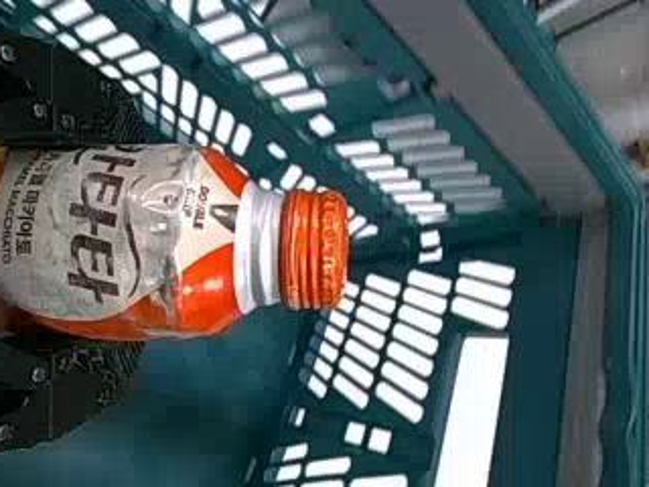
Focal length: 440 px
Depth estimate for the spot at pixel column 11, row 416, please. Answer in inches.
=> 4.4 inches.
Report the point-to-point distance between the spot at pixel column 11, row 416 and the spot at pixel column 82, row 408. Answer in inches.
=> 1.0 inches.
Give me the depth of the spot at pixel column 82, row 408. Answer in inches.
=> 5.3 inches.
